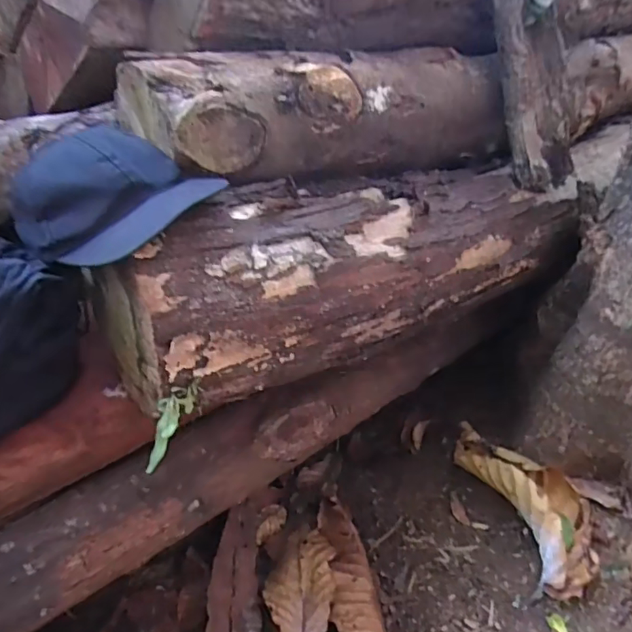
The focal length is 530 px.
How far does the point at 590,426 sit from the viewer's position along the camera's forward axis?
2.769 ft

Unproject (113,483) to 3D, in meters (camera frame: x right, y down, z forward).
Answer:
(-0.272, 0.224, 0.714)

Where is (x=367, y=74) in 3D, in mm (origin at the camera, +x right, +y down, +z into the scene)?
(71, -331, 730)

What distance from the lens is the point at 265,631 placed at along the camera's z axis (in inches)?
31.49

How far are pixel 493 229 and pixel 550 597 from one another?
1.715 ft

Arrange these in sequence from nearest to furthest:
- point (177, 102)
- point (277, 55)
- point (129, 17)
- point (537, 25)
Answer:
1. point (177, 102)
2. point (277, 55)
3. point (129, 17)
4. point (537, 25)

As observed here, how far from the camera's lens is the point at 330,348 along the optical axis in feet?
2.110

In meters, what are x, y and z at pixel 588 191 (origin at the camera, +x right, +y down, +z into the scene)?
(0.498, -0.226, 0.973)

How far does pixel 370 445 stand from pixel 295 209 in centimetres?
57.8

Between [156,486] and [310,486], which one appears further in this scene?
[310,486]

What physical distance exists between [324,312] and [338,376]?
0.265m

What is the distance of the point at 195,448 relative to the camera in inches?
30.04

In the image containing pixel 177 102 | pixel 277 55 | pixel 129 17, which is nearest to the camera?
pixel 177 102

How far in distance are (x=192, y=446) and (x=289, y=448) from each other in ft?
0.462

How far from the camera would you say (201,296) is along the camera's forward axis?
52.6 centimetres

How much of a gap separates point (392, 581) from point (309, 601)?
13.2 cm

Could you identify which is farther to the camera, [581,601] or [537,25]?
[537,25]

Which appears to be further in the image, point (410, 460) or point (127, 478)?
point (410, 460)

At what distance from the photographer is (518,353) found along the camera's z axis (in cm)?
101.1

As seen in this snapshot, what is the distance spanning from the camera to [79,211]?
1.712 ft

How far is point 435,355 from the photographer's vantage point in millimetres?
968

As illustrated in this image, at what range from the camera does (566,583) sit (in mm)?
733

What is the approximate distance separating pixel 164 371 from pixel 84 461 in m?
0.225
